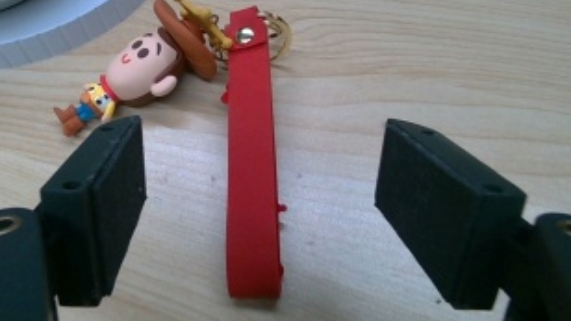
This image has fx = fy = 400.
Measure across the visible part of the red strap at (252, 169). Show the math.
True size ≈ 10.8 cm
Endpoints: (249, 8), (256, 295)
Size in pixels = √((256 - 249)² + (295 - 8)²) = 287 px
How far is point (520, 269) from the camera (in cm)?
6.6
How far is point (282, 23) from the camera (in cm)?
17.2
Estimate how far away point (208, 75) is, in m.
0.175
